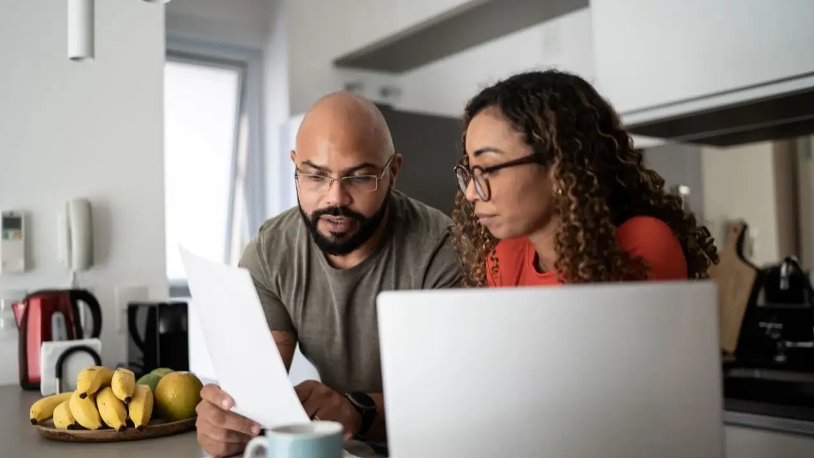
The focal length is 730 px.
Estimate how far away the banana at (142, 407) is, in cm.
122.1
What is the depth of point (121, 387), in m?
1.22
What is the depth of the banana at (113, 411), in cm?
120.7
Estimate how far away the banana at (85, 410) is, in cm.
121.4
